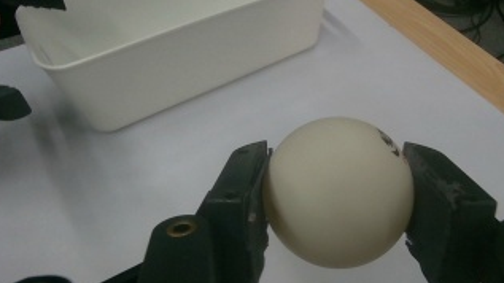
In a 1x2 grid whose cells are indexed by increasing x, which cell contains the white ball, column 1 or column 0?
a) column 0
b) column 1
=> b
If you stood behind the camera looking the way it points, which hand would be on the side of the white bin at column 145, row 53: right or left?
a) left
b) right
=> a
